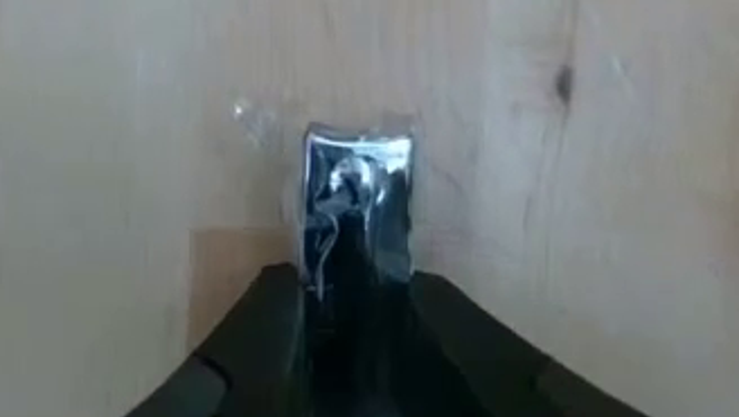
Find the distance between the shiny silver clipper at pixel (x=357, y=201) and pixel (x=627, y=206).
0.044 m
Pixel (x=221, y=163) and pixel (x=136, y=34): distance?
0.022 m
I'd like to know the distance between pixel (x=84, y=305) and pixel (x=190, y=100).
0.033 m
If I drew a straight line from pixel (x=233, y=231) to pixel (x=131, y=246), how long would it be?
0.014 m
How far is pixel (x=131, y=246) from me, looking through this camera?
0.101 m
